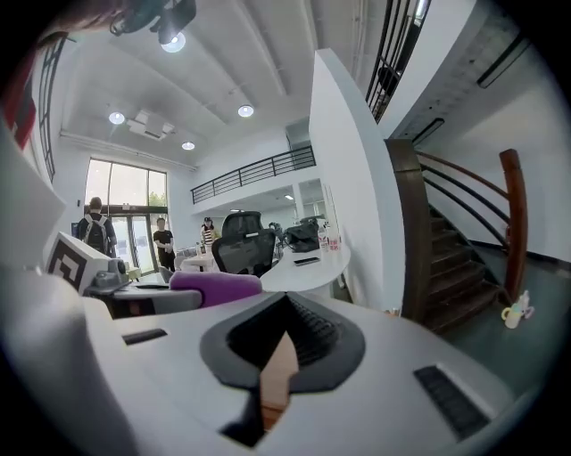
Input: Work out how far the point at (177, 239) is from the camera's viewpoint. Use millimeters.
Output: 4179
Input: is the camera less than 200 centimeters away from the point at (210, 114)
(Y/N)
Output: N
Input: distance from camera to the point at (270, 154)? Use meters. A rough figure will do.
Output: 4.15
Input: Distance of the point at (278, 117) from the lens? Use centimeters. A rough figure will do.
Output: 390
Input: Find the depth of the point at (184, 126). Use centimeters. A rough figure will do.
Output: 338
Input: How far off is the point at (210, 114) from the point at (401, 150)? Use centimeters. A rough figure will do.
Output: 549
